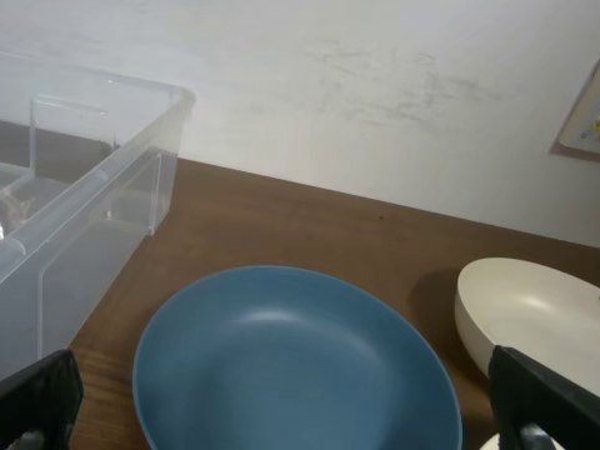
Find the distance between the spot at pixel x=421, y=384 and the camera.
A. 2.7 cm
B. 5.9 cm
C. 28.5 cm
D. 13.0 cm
C. 28.5 cm
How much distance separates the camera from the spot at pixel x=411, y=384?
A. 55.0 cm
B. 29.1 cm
B. 29.1 cm
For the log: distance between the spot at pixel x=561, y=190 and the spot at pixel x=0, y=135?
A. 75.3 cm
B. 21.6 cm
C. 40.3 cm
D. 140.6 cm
A. 75.3 cm
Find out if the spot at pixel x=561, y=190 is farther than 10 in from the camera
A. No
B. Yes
B. Yes
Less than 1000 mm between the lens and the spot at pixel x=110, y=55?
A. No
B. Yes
B. Yes
